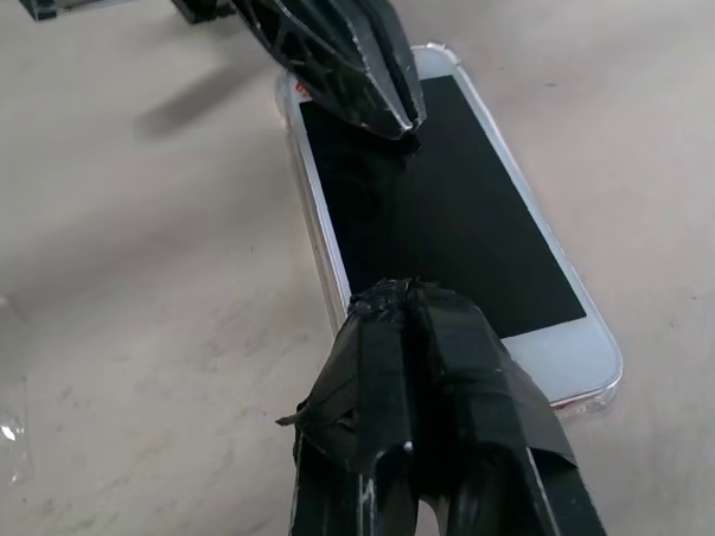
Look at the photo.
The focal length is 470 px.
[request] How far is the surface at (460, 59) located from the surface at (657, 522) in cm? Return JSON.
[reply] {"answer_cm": 12.4}
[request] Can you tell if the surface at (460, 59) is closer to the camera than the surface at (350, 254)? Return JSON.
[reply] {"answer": false}
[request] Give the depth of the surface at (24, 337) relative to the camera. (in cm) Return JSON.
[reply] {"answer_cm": 10.5}
